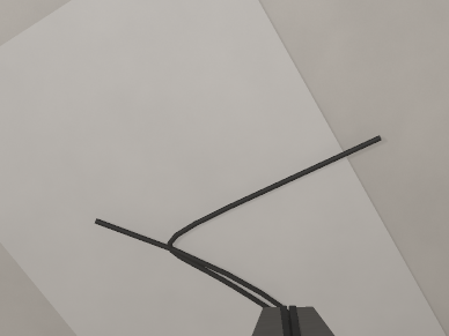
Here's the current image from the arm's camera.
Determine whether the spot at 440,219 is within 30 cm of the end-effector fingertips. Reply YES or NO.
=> YES
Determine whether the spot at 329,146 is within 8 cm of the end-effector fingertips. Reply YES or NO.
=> NO
